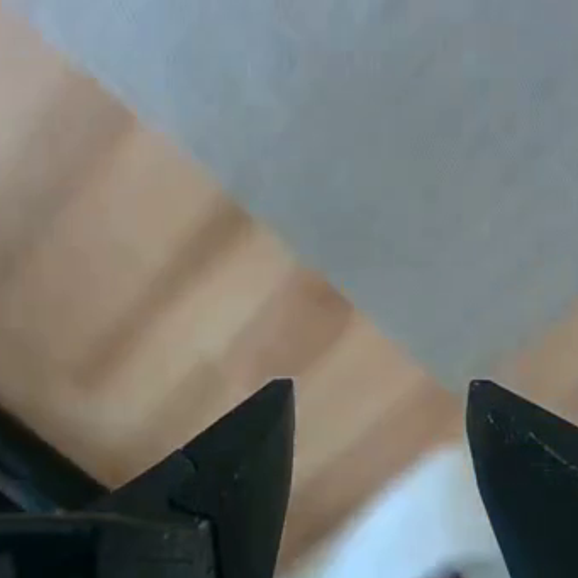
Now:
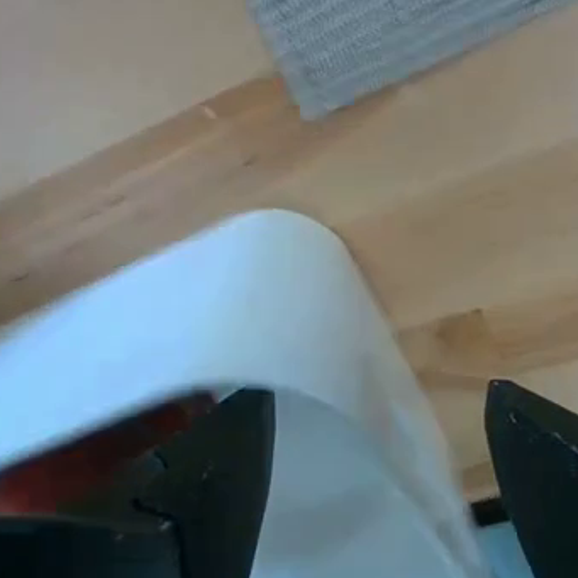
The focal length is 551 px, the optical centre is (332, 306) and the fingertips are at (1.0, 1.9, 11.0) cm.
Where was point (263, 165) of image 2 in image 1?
[437, 419]
